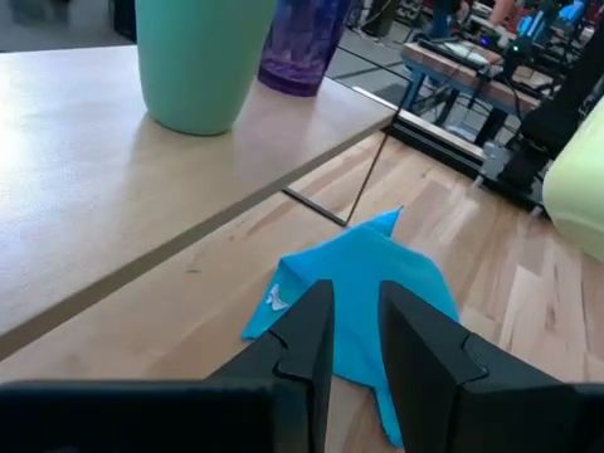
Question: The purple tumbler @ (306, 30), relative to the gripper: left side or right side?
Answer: left

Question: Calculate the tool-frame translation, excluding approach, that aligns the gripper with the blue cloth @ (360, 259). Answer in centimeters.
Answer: right 2.1 cm, then down 9.5 cm

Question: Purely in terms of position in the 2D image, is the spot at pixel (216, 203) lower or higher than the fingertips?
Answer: higher

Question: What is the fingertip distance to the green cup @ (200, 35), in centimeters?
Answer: 15.8 cm

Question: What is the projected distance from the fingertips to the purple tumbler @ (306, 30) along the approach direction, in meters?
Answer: 0.255 m

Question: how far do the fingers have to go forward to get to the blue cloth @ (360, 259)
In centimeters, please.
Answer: 23.9 cm

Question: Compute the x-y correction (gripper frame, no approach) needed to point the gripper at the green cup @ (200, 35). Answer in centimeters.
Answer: left 7.1 cm, then up 7.7 cm

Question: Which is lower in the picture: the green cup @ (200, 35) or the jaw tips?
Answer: the jaw tips

